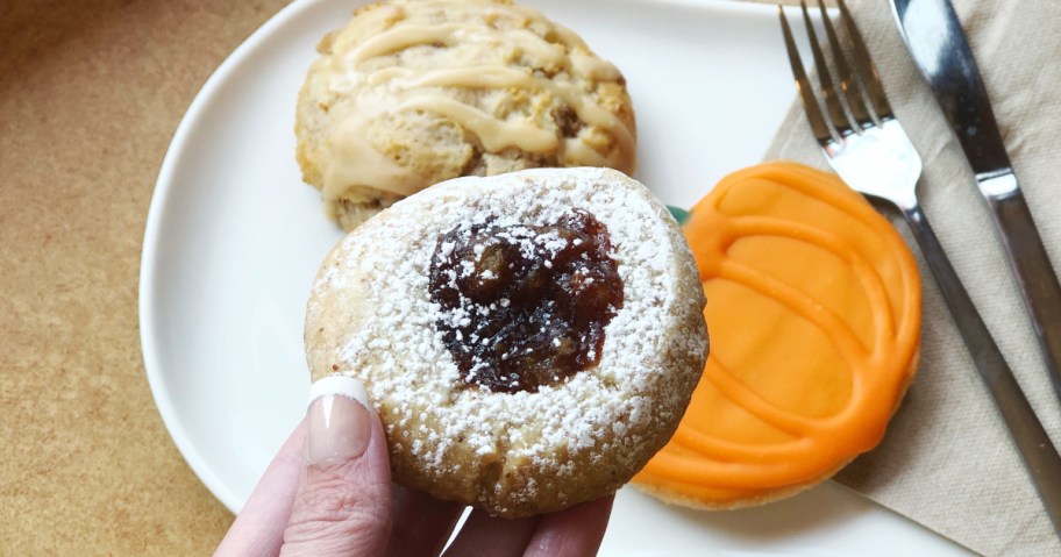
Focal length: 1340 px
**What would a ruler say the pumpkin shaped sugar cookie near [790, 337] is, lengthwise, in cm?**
Estimated 8.5 cm.

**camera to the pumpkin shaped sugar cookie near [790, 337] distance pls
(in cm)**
33.5 cm or so.

